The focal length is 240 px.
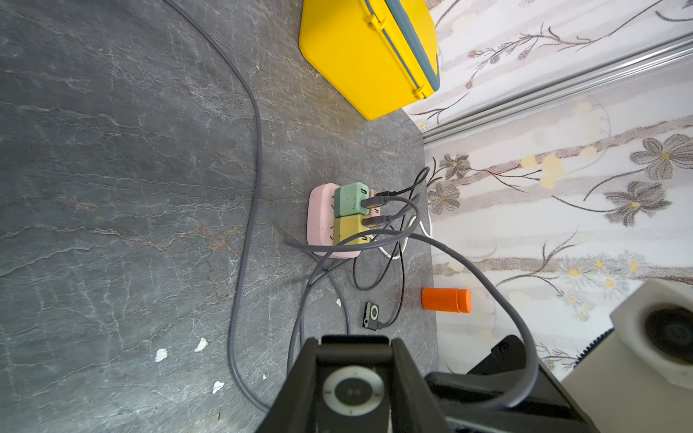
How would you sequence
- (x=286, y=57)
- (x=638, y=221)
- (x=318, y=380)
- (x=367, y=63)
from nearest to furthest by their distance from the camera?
(x=318, y=380), (x=286, y=57), (x=367, y=63), (x=638, y=221)

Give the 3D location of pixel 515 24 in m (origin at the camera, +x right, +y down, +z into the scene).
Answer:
(0.352, -0.384, 0.523)

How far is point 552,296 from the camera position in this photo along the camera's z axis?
0.618 m

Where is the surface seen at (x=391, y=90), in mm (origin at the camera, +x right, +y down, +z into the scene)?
(70, -207, 432)

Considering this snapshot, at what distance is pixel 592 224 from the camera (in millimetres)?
594

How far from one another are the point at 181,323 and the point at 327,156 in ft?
0.930

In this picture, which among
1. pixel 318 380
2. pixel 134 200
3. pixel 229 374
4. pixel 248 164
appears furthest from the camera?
pixel 248 164

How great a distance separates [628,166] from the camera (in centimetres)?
57.0

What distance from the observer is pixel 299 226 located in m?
0.332

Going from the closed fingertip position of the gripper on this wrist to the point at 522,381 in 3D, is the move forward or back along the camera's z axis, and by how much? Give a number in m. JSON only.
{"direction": "forward", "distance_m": 0.028}

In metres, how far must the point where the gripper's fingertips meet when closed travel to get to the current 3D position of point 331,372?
0.018

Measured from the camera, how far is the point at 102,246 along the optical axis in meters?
0.177

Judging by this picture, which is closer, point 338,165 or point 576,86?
point 338,165

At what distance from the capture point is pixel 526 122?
0.716 meters

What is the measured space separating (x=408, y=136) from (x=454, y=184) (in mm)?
236

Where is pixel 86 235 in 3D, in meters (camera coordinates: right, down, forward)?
(-0.188, 0.014, 0.171)

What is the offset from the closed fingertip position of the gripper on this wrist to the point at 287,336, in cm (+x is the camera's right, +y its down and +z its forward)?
(-7.9, 8.9, 19.9)

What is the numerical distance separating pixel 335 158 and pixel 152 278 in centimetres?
29.2

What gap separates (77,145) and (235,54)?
7.25 inches

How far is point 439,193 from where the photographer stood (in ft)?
2.758

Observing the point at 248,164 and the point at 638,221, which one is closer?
the point at 248,164

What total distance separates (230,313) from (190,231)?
0.279 feet

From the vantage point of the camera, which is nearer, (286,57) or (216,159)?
(216,159)

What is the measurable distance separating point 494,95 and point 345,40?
57.7 centimetres

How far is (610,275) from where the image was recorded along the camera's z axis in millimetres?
561

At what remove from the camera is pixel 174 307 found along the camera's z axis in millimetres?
207

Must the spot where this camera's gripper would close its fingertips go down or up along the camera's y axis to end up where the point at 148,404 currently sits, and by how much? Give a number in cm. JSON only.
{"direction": "down", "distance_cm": 8.7}
